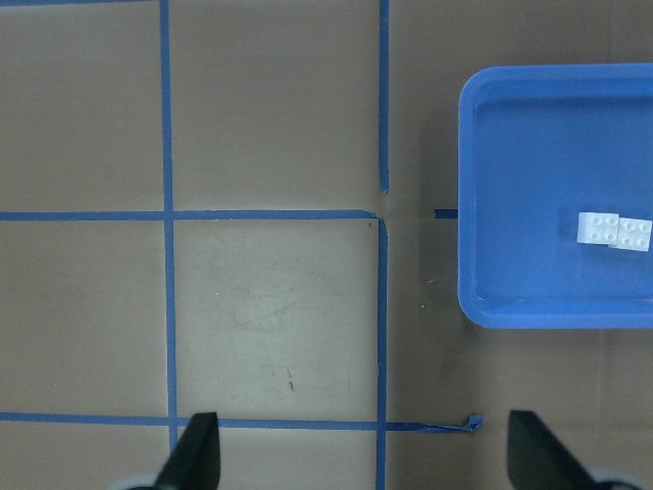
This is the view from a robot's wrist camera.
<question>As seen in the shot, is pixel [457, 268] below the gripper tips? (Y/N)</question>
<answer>N.</answer>
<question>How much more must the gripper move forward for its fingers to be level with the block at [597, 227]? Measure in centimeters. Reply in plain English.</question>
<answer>Projected onto the approach axis, the distance from the fingertips to the block at [597, 227] comes to 33.9 cm.</answer>
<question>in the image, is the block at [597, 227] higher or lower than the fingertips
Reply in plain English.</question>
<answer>The block at [597, 227] is higher in the image.</answer>
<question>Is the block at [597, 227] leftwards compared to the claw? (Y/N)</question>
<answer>N</answer>
